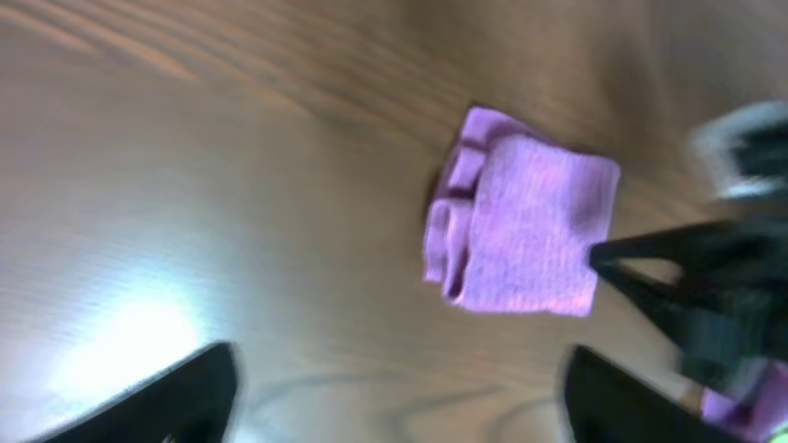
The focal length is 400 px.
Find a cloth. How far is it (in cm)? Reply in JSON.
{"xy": [521, 208], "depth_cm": 32.0}
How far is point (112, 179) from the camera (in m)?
0.249
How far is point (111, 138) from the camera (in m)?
0.247
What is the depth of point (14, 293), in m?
0.239
